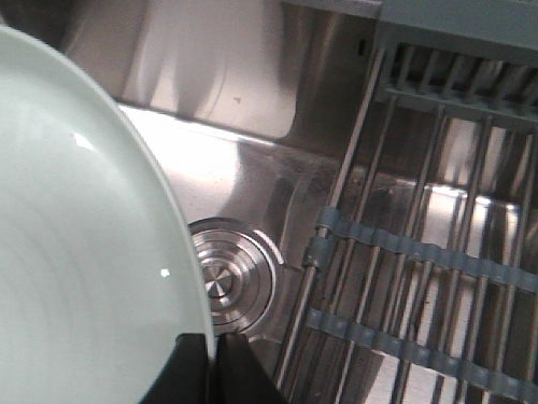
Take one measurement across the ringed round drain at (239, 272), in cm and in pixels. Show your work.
Real span ≈ 11.1 cm
Edge pixels: (227, 220), (251, 325)
Apparent span = √((251 - 227)² + (325 - 220)²) = 108 px
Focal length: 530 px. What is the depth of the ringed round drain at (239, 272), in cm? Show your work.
Depth = focal length × real span / apparent span = 530 × 11.1 / 108 = 54.5 cm
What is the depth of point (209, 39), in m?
0.463
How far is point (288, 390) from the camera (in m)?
0.295
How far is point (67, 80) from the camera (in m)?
0.142
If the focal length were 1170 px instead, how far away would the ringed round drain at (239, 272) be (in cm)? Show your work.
Depth = focal length × real span / apparent span = 1170 × 11.1 / 108 = 120.2 cm
